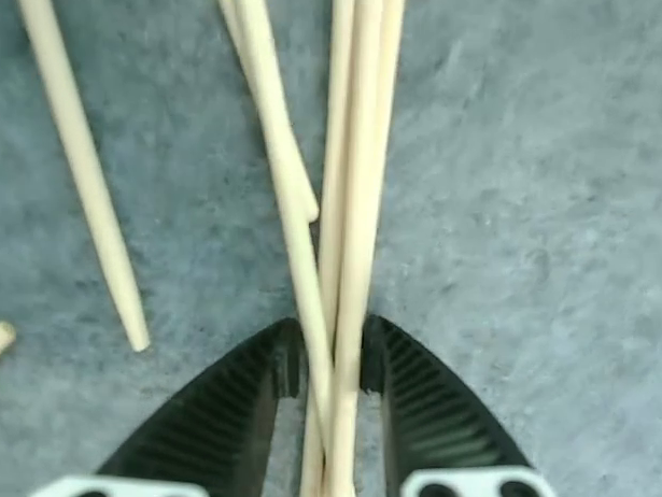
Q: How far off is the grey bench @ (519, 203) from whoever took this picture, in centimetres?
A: That's 12.1 centimetres.
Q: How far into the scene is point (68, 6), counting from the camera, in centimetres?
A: Roughly 10.3 centimetres from the viewpoint.
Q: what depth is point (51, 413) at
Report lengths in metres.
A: Around 0.119 metres.
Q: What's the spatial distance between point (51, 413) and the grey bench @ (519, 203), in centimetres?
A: Just about 12.6 centimetres.
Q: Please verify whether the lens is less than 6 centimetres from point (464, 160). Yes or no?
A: no
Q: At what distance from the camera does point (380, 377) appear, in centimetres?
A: That's 10.6 centimetres.
